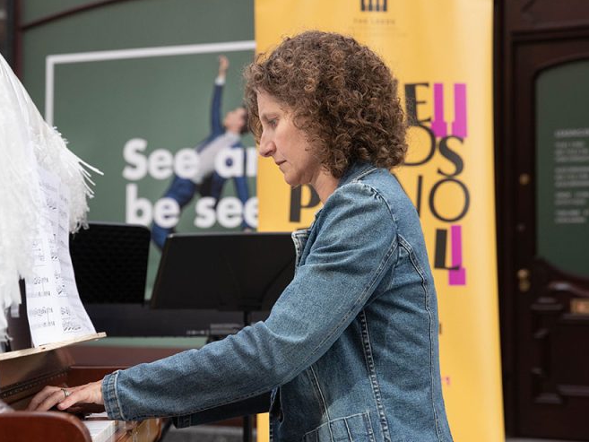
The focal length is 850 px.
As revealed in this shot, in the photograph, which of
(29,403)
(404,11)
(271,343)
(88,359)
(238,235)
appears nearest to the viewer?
(271,343)

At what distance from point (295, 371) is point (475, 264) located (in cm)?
202

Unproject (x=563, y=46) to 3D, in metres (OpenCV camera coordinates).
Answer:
(1.57, -1.02, 5.10)

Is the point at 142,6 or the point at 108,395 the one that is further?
the point at 142,6

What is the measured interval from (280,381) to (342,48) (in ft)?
2.01

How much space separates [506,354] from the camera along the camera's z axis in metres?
5.08

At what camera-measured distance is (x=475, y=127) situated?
10.8 ft

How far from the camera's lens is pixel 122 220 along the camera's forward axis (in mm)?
5157

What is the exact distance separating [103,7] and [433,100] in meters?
2.68

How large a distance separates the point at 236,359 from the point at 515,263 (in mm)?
4026

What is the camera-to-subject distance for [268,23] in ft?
11.0

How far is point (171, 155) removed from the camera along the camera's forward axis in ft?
16.7

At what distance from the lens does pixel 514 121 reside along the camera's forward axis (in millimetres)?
5136

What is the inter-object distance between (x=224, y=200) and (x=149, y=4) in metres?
1.30

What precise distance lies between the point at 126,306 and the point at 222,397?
6.17 feet

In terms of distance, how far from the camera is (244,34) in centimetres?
503

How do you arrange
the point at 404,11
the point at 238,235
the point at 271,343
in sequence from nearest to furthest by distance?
1. the point at 271,343
2. the point at 238,235
3. the point at 404,11

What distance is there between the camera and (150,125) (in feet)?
16.8

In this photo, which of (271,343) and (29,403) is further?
(29,403)

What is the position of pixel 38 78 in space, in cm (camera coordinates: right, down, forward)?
(-161, -90, 526)

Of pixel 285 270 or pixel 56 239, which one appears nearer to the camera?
pixel 56 239

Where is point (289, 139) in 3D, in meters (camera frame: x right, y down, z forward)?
(-0.01, -0.15, 1.56)

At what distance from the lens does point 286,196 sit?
3298mm
